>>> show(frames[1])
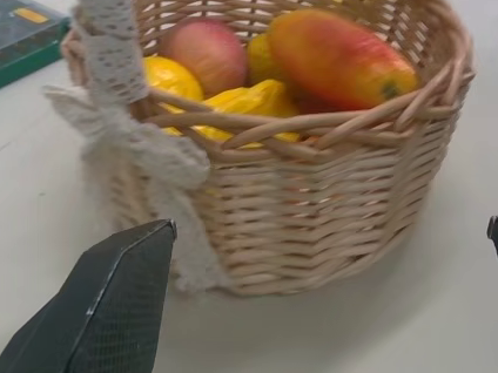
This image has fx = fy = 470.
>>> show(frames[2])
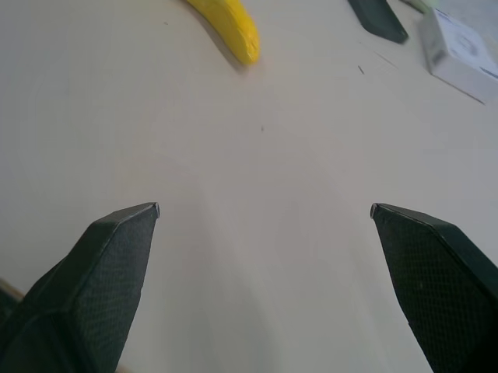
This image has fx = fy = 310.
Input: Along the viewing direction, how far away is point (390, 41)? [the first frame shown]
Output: 0.287 m.
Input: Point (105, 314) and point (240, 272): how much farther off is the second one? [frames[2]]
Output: 0.093 m.
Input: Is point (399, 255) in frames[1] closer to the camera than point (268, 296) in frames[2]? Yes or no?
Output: No.
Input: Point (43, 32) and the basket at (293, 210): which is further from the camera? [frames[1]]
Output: Point (43, 32).
